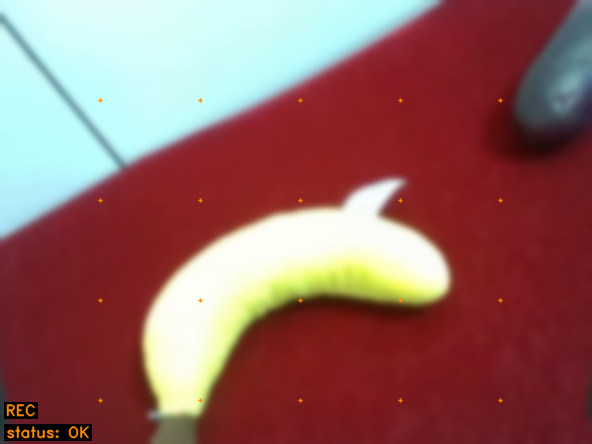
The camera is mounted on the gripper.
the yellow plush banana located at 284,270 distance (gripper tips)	25.2 cm.
